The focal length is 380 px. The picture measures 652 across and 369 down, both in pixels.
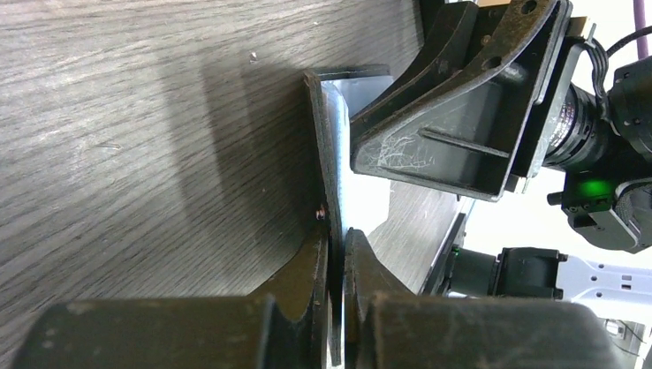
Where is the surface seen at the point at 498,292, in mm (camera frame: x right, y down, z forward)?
(218, 137, 470)

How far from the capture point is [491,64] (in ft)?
0.567

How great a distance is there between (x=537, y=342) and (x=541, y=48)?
180 millimetres

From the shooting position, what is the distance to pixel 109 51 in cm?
9.7

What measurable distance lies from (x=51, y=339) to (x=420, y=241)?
394 mm

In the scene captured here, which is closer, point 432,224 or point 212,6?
point 212,6

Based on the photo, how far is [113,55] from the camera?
0.098 m

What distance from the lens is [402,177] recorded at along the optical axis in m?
0.171

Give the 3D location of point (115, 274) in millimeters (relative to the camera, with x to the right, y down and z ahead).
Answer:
(-59, 25, 108)

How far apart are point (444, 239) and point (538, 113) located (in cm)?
35.8

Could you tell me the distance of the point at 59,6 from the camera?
86 mm

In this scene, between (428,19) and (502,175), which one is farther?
(428,19)

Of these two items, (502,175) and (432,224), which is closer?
(502,175)

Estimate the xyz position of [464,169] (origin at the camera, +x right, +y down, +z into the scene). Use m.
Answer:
(0.069, -0.007, 0.188)

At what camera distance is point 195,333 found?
0.106ft

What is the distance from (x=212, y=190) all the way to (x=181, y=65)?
4.2 centimetres

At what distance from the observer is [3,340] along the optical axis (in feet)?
0.287

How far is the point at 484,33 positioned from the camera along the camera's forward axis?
0.204 meters

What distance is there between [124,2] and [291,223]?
111 mm

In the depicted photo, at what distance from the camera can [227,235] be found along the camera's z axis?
144mm

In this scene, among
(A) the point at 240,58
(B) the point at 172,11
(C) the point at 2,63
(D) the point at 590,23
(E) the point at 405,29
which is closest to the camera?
(C) the point at 2,63

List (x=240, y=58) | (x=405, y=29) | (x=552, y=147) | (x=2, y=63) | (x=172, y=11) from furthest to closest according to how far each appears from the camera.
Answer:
(x=405, y=29), (x=552, y=147), (x=240, y=58), (x=172, y=11), (x=2, y=63)

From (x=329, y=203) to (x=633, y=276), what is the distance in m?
0.436
